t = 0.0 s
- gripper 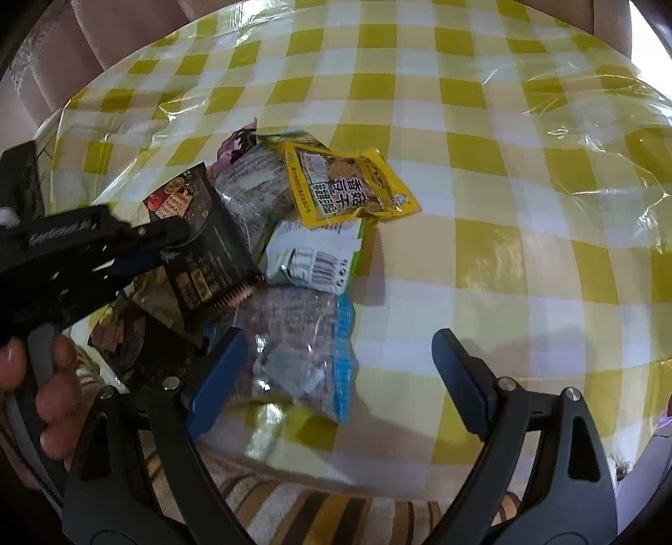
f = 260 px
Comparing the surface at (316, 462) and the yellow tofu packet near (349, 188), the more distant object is the yellow tofu packet near (349, 188).
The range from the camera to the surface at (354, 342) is 5.5 in.
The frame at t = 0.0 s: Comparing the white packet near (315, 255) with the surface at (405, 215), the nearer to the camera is the white packet near (315, 255).
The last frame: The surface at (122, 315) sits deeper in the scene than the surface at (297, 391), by 0.9 in.
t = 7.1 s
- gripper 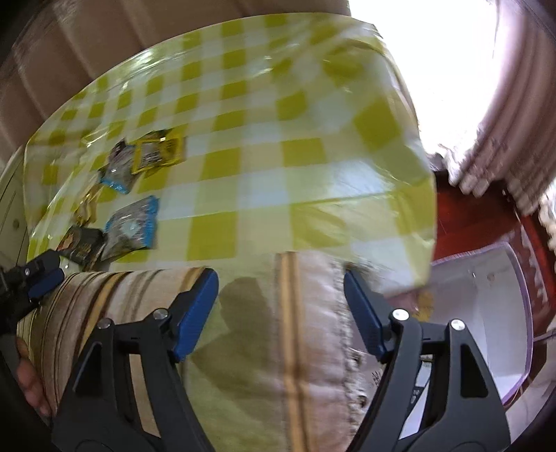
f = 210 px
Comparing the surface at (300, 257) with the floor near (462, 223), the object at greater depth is the floor near (462, 223).
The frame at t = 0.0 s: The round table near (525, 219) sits 6.3 in from the camera.
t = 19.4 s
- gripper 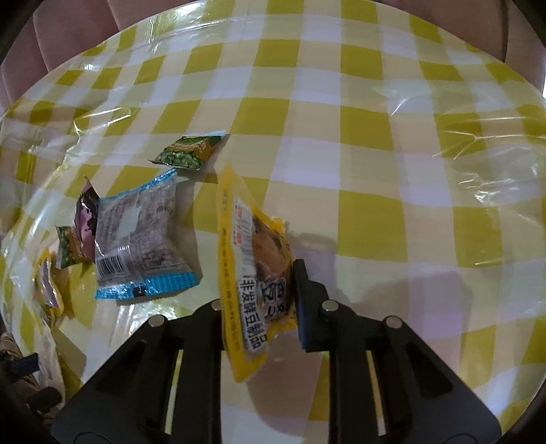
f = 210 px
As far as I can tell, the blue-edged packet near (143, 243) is 4.2 in from the camera.
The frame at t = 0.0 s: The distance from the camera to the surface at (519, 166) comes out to 7.2 in.
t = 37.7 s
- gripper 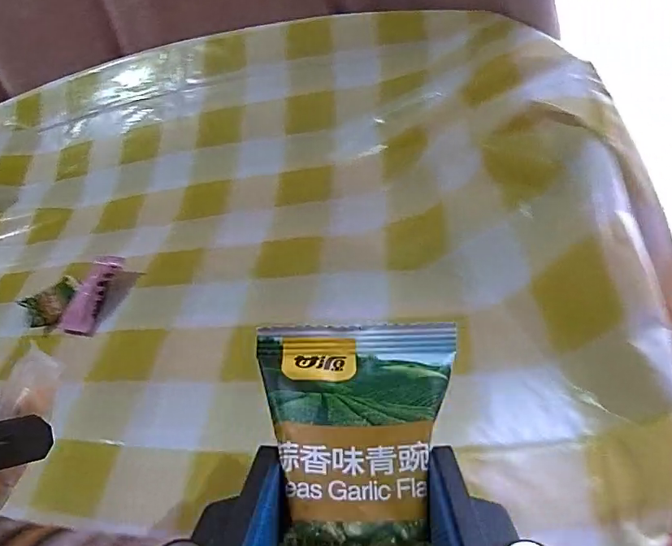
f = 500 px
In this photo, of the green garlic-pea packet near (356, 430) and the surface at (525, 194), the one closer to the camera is the green garlic-pea packet near (356, 430).
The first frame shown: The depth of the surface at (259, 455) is 4.6 in.
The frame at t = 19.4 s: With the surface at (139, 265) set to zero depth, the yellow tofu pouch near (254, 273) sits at -0.9 in.
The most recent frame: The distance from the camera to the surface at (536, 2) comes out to 15.8 in.
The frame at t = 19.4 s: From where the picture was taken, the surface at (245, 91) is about 8.4 in away.
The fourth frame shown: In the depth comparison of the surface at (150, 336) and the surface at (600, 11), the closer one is the surface at (150, 336).
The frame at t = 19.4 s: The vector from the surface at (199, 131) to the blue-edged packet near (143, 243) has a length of 5.5 in.
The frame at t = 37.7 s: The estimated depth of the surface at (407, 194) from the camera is 16.7 in.
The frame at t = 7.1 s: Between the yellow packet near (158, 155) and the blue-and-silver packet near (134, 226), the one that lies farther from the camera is the yellow packet.
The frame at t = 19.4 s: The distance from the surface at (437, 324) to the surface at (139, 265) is 7.7 in.
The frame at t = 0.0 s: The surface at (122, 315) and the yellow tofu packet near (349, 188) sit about 7.6 in from each other.
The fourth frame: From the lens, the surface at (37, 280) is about 18.6 in away.
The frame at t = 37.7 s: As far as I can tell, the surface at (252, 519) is 3.3 in from the camera.
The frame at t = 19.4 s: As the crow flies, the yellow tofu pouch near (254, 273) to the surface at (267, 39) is 11.5 in.
